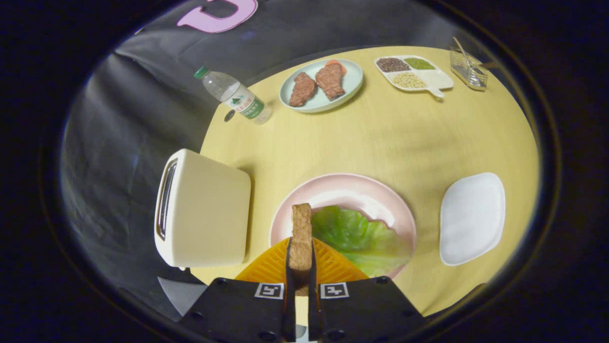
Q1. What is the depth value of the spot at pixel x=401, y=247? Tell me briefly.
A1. Estimated at 15 cm.

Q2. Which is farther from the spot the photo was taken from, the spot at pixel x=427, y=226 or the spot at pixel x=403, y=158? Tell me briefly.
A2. That's the spot at pixel x=403, y=158.

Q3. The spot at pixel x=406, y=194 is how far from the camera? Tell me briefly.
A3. Depth: 20 cm.

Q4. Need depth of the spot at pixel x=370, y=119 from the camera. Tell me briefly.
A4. Roughly 26 cm from the viewpoint.

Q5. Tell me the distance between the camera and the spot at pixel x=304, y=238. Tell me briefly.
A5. It's roughly 11 cm from the lens.

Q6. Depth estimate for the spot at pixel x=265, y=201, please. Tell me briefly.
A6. It's roughly 31 cm from the lens.

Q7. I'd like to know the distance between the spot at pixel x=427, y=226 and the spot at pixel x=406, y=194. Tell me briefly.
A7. It's about 6 cm.

